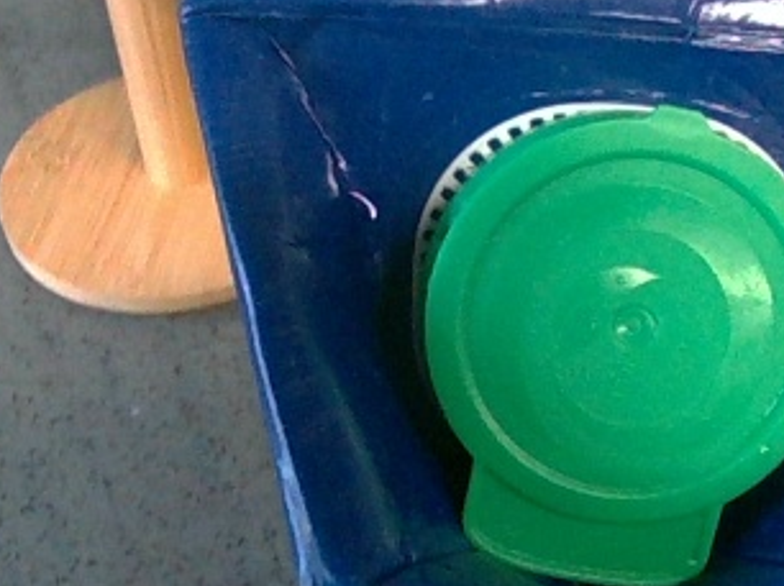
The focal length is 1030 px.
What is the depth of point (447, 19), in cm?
7.5
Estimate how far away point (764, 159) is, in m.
0.069
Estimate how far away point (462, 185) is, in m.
0.073
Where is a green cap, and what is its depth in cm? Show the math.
Location: (634, 287)
Endpoints: (631, 113), (631, 584)
Span in the image = 584 - 113 = 471 px
Real span: about 3.4 cm
Depth = focal length * real span / span in the image = 1030 * 3.4 / 471 = 7.4 cm
